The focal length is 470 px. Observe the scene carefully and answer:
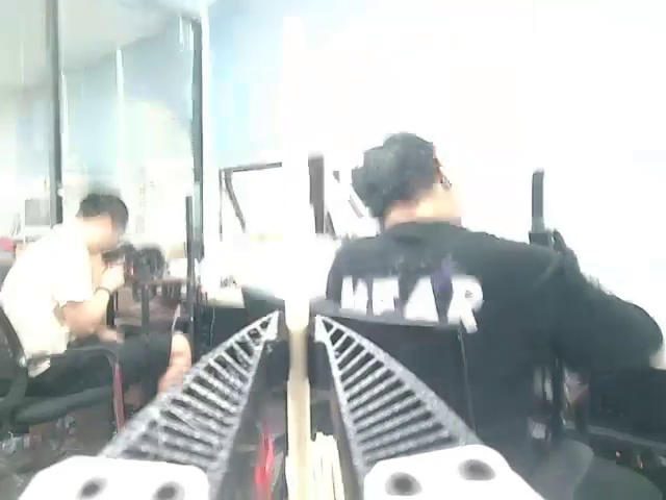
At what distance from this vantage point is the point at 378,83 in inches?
87.19

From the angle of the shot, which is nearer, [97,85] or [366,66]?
[366,66]

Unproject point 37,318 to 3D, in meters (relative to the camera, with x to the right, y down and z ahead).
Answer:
(-0.987, 0.257, 1.621)

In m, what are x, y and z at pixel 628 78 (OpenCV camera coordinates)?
(1.022, -0.558, 1.608)

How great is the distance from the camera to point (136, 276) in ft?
6.720

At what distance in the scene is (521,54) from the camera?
1826mm

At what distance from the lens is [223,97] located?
2879 mm

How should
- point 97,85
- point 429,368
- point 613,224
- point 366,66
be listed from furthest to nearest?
point 97,85 > point 366,66 > point 613,224 > point 429,368

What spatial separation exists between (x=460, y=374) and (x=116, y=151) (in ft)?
8.792

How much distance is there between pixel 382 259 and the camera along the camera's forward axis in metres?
0.778

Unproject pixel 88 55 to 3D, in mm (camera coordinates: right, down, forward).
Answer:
(-1377, -1082, 2745)

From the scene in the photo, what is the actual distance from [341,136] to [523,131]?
0.854 meters

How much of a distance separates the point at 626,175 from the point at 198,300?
1.724 m

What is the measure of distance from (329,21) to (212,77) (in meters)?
0.904

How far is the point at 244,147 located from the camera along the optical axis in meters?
2.753

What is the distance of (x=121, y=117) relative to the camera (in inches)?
111.89

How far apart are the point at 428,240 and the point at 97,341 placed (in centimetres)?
154.9

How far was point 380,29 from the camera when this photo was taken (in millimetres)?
2222

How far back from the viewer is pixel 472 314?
0.707 m

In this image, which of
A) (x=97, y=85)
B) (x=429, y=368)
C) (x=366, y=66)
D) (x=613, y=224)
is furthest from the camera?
(x=97, y=85)

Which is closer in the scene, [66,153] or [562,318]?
[562,318]

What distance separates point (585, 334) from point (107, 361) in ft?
5.180

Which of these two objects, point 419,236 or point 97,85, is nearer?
point 419,236
